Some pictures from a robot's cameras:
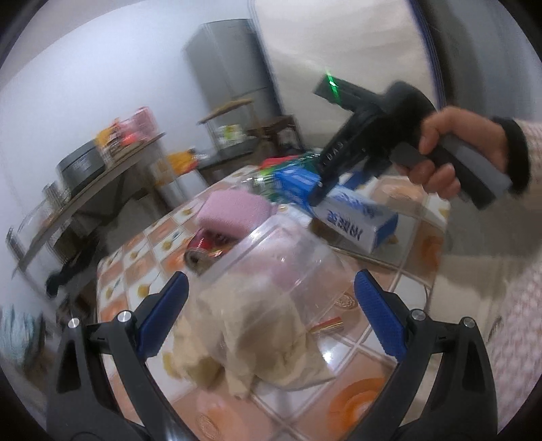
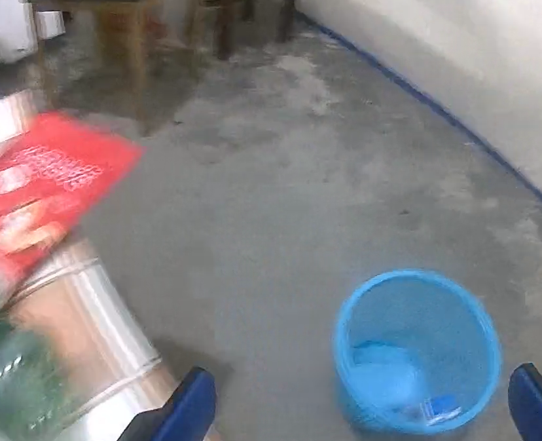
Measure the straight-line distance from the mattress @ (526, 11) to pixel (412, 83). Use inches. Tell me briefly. Around 19.2 inches.
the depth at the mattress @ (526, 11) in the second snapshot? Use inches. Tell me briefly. Roughly 34.2 inches.
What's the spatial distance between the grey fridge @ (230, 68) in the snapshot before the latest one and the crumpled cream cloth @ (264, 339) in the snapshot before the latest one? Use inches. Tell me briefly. Around 83.6 inches, point to point.
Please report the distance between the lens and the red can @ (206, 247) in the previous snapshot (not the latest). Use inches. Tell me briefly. Estimated at 10.5 inches.
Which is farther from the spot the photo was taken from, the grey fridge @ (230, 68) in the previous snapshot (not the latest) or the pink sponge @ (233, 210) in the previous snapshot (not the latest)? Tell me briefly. Looks like the grey fridge.
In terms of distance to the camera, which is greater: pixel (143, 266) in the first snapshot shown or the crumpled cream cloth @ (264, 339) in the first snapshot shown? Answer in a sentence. It would be pixel (143, 266) in the first snapshot shown.
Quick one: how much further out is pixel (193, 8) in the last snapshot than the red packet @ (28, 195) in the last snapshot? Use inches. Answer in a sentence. It's 30.8 inches deeper.
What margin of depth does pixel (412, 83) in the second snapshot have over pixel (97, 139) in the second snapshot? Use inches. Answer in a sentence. My estimate is 37.3 inches.
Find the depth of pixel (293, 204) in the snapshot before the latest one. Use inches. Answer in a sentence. Its depth is about 13.1 inches.
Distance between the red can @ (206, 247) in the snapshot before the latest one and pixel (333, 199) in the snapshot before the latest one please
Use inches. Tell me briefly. Just about 6.9 inches.
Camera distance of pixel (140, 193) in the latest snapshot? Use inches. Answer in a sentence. The camera is 36.6 inches from pixel (140, 193) in the latest snapshot.
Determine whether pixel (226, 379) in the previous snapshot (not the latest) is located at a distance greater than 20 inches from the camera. no
